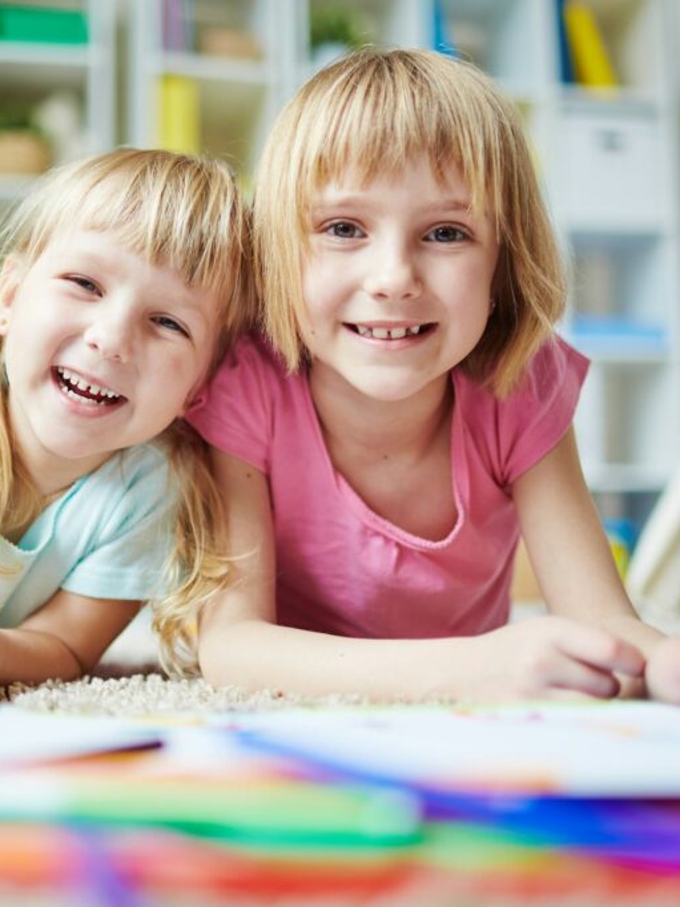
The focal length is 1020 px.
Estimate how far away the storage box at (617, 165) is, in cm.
269.5
